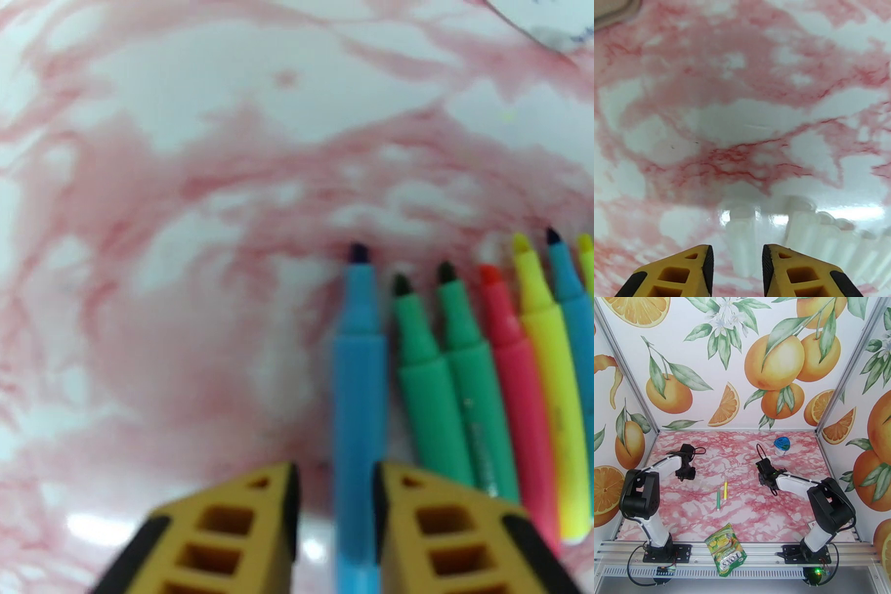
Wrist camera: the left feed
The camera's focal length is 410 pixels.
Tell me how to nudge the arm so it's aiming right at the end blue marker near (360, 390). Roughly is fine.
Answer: Right: 0 cm, up: 1 cm.
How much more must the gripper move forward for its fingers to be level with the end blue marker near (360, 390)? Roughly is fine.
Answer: 2 cm.
